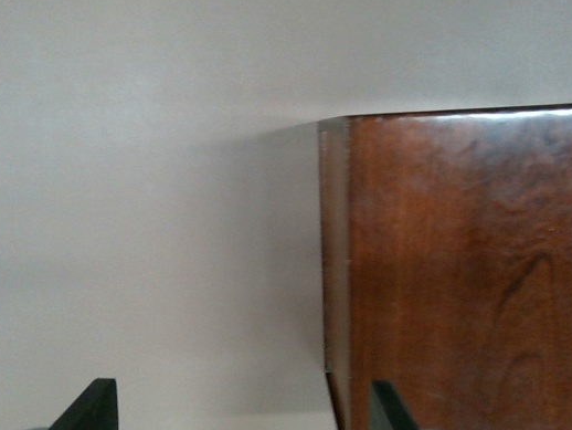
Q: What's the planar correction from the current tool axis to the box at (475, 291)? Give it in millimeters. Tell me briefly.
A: 180 mm right and 4 mm up, then it's aligned.
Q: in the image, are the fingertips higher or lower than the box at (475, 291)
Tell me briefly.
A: In the image, the fingertips appear lower than the box at (475, 291).
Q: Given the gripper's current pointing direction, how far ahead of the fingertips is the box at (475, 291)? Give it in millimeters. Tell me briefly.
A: About 188 mm, forward only.
